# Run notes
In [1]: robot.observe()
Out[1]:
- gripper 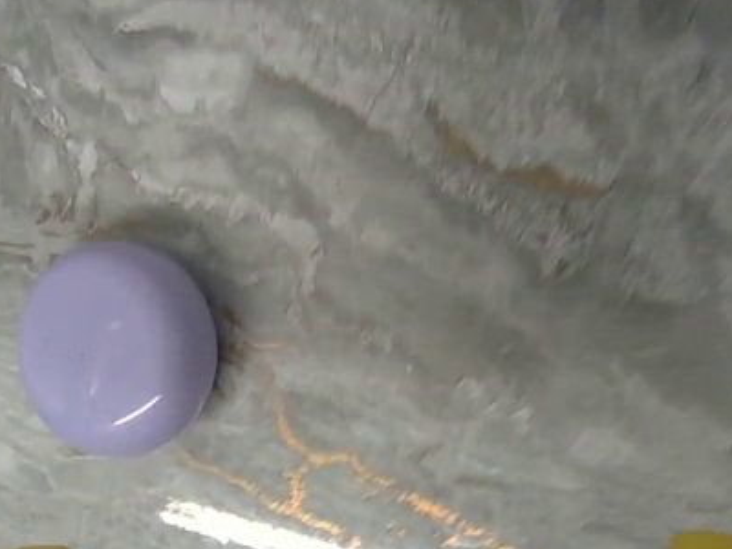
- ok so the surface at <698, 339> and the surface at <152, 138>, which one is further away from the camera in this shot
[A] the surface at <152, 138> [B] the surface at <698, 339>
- [A] the surface at <152, 138>
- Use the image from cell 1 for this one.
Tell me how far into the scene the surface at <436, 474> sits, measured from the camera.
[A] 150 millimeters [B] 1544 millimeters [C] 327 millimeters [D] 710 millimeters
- [A] 150 millimeters
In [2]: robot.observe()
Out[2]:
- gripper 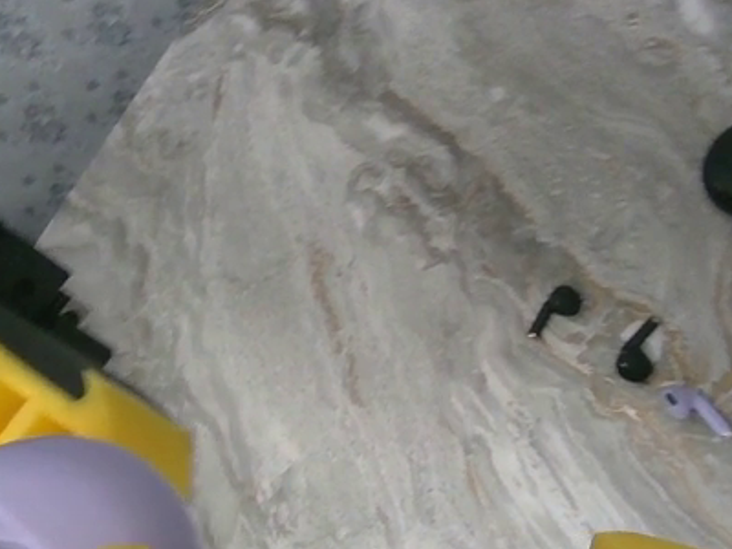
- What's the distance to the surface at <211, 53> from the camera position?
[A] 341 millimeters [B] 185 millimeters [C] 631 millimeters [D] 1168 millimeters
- [C] 631 millimeters
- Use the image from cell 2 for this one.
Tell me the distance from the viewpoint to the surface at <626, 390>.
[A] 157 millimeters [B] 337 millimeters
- [B] 337 millimeters
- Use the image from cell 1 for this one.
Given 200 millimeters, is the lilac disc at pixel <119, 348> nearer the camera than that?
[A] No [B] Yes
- [B] Yes
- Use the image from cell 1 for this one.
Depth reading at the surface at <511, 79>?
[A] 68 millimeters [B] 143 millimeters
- [B] 143 millimeters
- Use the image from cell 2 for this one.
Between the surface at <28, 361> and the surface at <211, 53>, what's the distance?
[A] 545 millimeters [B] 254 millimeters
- [A] 545 millimeters
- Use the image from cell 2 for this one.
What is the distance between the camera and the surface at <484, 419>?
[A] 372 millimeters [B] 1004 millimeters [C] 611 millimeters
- [A] 372 millimeters
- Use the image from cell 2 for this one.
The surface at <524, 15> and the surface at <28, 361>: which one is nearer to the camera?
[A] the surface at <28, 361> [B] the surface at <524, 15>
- [A] the surface at <28, 361>
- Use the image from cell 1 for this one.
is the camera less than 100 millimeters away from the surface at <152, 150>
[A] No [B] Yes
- [A] No
